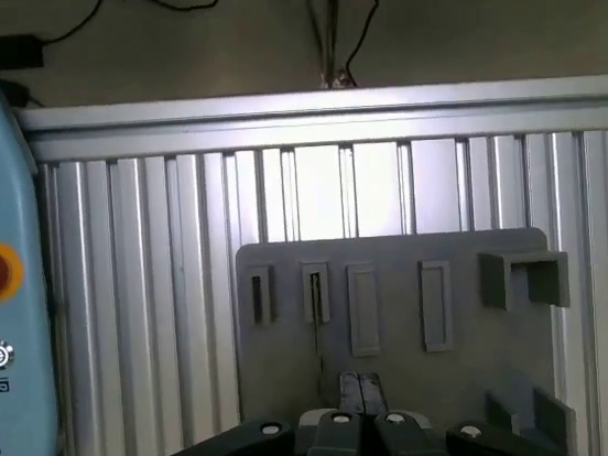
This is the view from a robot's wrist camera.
### I want to know how far the spot at <136, 306> is from the camera. Give it in cm. Tell me briefly.
It's 29.6 cm away.

### Report the depth value at the table @ <131, 336>. Give it in cm. Tell me briefly.
Estimated at 29.5 cm.

### Distance of the holder @ <405, 380> from camera < 10 cm? Yes or no?
No.

